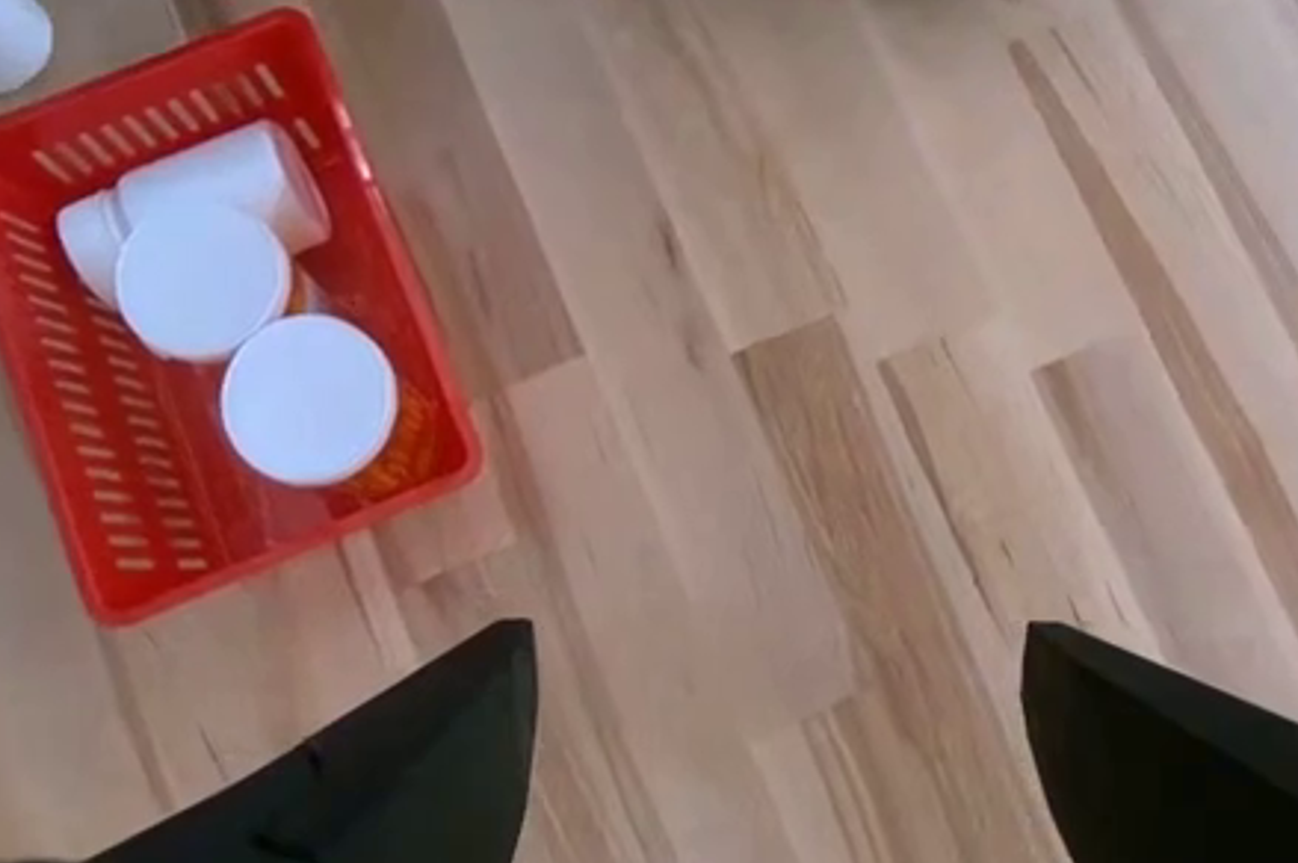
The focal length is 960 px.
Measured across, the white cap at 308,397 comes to 2 inches.
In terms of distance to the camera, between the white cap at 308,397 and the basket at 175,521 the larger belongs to the basket.
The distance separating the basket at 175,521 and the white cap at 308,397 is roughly 3 inches.
